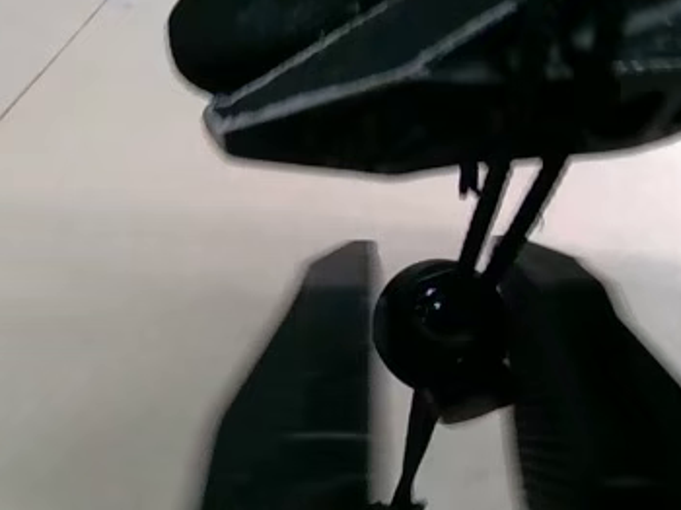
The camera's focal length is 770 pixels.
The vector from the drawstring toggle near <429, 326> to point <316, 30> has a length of 1.4 inches.
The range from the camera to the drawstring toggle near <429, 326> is 3.5 inches.
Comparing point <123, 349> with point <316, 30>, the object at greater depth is point <123, 349>.
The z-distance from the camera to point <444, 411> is 3.7 inches.
